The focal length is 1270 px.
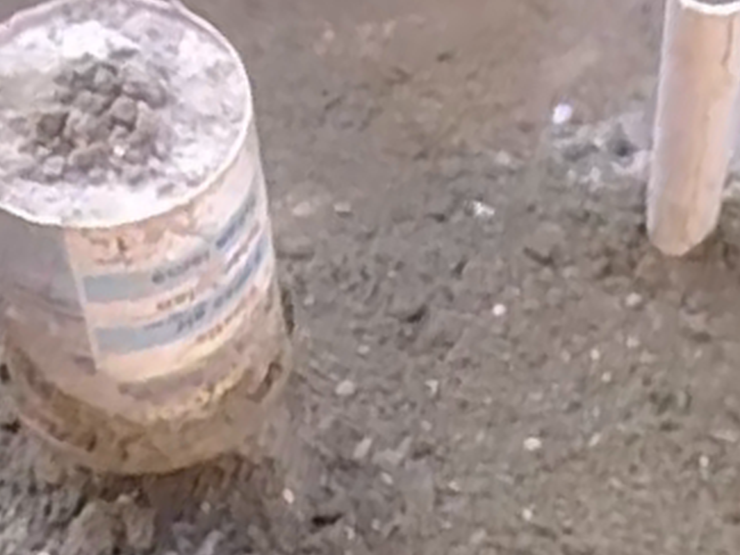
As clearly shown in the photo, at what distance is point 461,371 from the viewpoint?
1.929 feet

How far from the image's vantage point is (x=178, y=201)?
0.39m

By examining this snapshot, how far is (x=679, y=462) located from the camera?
0.55 m

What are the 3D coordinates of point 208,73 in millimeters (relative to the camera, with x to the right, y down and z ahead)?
(-53, -67, 419)

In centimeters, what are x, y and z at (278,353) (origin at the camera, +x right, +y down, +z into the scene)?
(-3.6, 3.1, 51.1)

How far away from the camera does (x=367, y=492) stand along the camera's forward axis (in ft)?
1.80

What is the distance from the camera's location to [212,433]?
1.626ft

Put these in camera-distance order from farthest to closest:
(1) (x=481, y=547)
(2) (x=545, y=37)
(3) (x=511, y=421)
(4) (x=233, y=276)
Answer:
1. (2) (x=545, y=37)
2. (3) (x=511, y=421)
3. (1) (x=481, y=547)
4. (4) (x=233, y=276)

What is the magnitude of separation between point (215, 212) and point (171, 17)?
0.243 ft

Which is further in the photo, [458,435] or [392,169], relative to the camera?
[392,169]

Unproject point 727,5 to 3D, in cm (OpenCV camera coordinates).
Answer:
(13.1, -10.0, 46.3)

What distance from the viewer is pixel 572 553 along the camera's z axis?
514 millimetres

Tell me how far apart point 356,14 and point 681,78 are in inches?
11.17

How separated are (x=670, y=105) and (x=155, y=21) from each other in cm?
22.2

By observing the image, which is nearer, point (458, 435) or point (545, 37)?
point (458, 435)

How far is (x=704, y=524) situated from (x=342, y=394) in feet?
0.56

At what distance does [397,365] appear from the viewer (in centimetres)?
60.0

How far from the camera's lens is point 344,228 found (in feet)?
2.14

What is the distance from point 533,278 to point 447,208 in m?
0.07

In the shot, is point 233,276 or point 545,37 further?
point 545,37

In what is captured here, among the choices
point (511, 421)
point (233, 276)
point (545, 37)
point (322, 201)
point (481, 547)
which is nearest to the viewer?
point (233, 276)

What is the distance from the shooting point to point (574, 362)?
0.59 meters

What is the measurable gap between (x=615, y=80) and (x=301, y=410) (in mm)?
276
